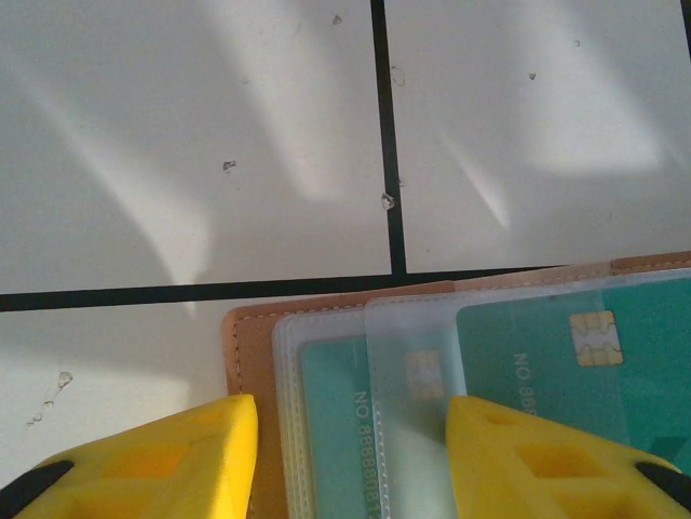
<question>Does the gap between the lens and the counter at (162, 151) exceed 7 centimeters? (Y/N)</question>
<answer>Y</answer>
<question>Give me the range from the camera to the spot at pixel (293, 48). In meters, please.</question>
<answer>0.113 meters</answer>
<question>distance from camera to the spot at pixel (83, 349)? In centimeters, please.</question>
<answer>9.7 centimeters</answer>
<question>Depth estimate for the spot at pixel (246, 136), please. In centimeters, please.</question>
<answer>10.8 centimeters</answer>
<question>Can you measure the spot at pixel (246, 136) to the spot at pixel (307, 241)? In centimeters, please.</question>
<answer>3.1 centimeters</answer>
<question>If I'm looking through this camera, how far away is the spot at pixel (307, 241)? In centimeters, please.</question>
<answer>10.7 centimeters</answer>
